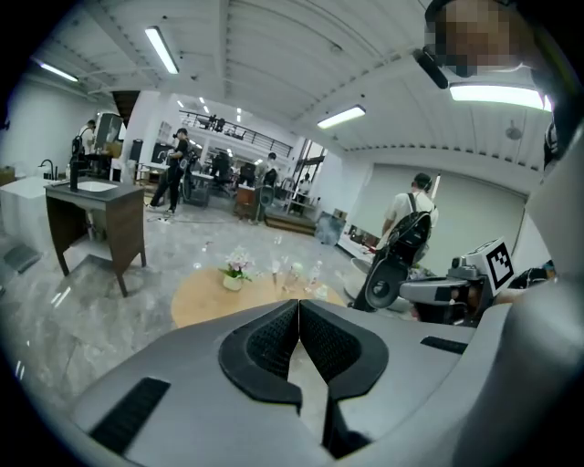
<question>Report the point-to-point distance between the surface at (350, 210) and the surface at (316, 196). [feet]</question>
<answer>5.4 feet.</answer>
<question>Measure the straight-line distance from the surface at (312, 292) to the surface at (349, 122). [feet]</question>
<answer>10.9 feet.</answer>
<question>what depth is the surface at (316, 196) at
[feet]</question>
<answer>16.0 feet.</answer>
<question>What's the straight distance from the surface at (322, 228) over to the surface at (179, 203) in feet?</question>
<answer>12.1 feet.</answer>
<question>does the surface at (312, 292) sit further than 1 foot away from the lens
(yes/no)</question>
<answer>Yes.</answer>
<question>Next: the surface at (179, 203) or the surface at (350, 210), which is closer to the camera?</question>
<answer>The surface at (179, 203).</answer>
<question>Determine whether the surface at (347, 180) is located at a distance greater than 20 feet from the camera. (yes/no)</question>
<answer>No.</answer>
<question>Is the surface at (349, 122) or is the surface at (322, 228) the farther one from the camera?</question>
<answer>The surface at (322, 228).</answer>
